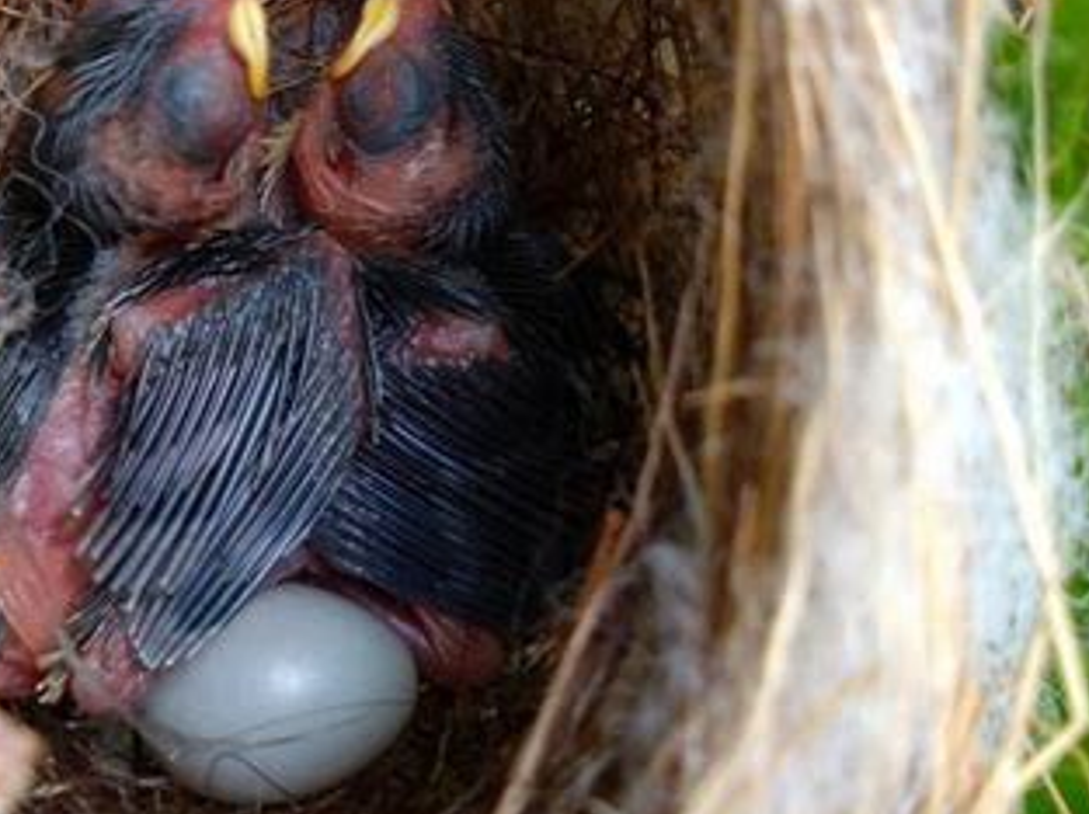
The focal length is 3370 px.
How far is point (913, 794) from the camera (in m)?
0.15
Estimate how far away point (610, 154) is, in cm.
20.1
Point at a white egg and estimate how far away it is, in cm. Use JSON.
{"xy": [283, 700], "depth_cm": 18.7}
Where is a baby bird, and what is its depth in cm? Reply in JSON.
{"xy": [151, 339], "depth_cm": 19.2}
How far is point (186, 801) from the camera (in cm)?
19.6
